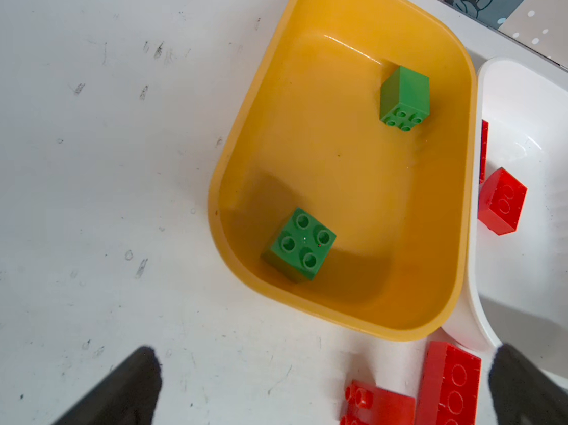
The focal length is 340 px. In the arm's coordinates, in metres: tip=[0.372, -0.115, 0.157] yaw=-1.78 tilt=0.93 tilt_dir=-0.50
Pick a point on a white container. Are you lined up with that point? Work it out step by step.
White container: pixel (550, 298)
Going straight down, the gripper lands at: (236, 342)
Gap right in the picture ≈ 0.281 m
Gap up in the picture ≈ 0.030 m
Picture right, in the arm's axes = (cos(yaw), sin(yaw)) = (cos(-1.78), sin(-1.78)) = (-0.208, -0.978)
Picture up, in the arm's axes = (-sin(yaw), cos(yaw)) = (0.978, -0.208)
Move = gap right × picture right + gap up × picture up = 0.281 × (-0.208, -0.978) + 0.030 × (0.978, -0.208) = (-0.029, -0.281) m
New position = tip + move = (0.372, -0.115) + (-0.029, -0.281) = (0.343, -0.396) m
Length of the move = √((-0.029)² + (-0.281)²) = 0.282 m
Lined up (within 0.02 m)? 0.282 ≥ 0.02, so no
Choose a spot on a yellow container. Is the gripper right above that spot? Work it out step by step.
Yellow container: pixel (312, 153)
Going straight down, the gripper lands at: (236, 342)
Gap right in the picture ≈ 0.048 m
Gap up in the picture ≈ 0.129 m
Picture right, in the arm's axes = (cos(yaw), sin(yaw)) = (cos(-1.78), sin(-1.78)) = (-0.208, -0.978)
Picture up, in the arm's axes = (-sin(yaw), cos(yaw)) = (0.978, -0.208)
Move = gap right × picture right + gap up × picture up = 0.048 × (-0.208, -0.978) + 0.129 × (0.978, -0.208) = (0.116, -0.074) m
New position = tip + move = (0.372, -0.115) + (0.116, -0.074) = (0.488, -0.189) m
Length of the move = √(0.116² + (-0.074)²) = 0.138 m
Lined up (within 0.02 m)? 0.138 ≥ 0.02, so no
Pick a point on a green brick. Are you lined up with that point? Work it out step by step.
Green brick: pixel (295, 253)
Going straight down, the gripper lands at: (236, 342)
Gap right in the picture ≈ 0.025 m
Gap up in the picture ≈ 0.047 m
Picture right, in the arm's axes = (cos(yaw), sin(yaw)) = (cos(-1.78), sin(-1.78)) = (-0.208, -0.978)
Picture up, in the arm's axes = (-sin(yaw), cos(yaw)) = (0.978, -0.208)
Move = gap right × picture right + gap up × picture up = 0.025 × (-0.208, -0.978) + 0.047 × (0.978, -0.208) = (0.041, -0.034) m
New position = tip + move = (0.372, -0.115) + (0.041, -0.034) = (0.413, -0.149) m
Length of the move = √(0.041² + (-0.034)²) = 0.053 m
Lined up (within 0.02 m)? 0.053 ≥ 0.02, so no
